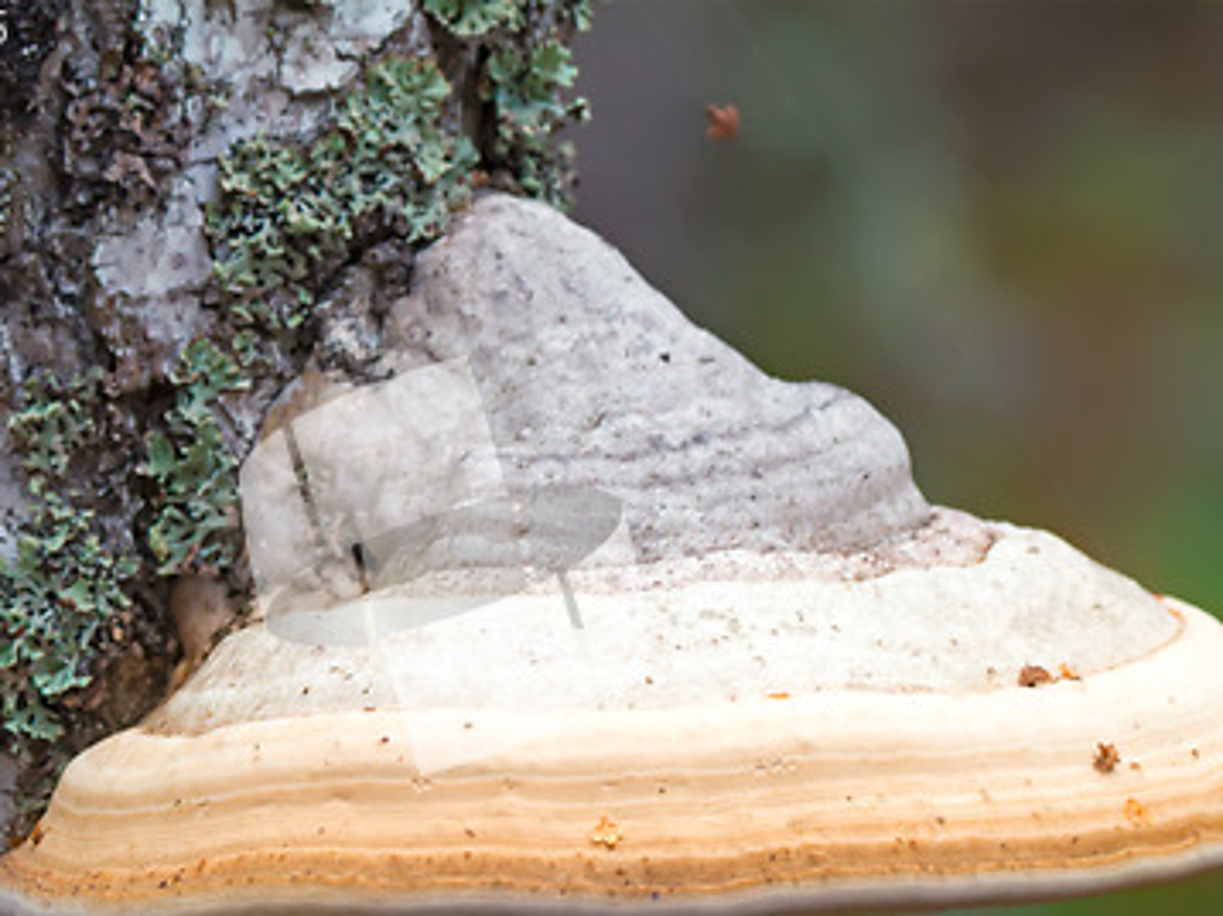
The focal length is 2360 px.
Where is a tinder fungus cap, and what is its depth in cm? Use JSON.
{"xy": [626, 688], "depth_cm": 29.2}
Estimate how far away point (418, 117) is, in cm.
36.2
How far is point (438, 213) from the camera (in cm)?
36.1
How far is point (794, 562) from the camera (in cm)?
31.8
